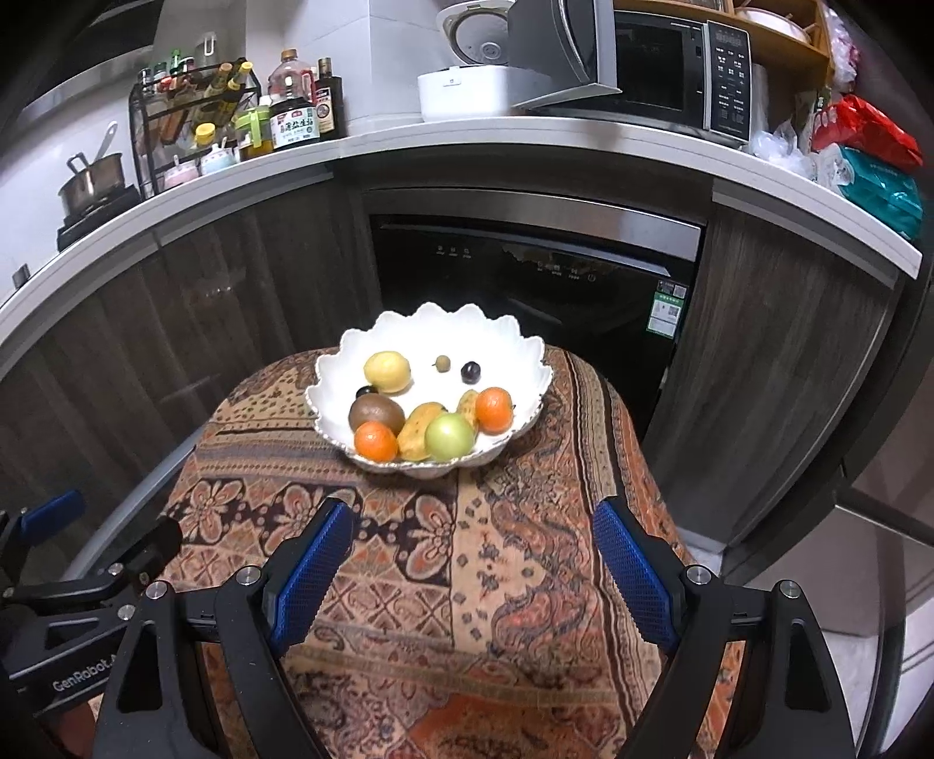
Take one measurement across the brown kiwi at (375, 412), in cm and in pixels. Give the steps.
Real size ≈ 6.1 cm
Edge pixels: (350, 411), (404, 415)
Size in the image = sqrt((404 - 350)^2 + (415 - 411)^2) = 54 px
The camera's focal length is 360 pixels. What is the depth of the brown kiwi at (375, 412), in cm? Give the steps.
Distance = focal length * real size / size in the image = 360 * 6.1 / 54 = 40.7 cm
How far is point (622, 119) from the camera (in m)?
0.48
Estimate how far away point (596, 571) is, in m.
0.28
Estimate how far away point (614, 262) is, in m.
0.46
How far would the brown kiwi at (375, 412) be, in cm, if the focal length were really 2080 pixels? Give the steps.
Distance = focal length * real size / size in the image = 2080 * 6.1 / 54 = 235.0 cm
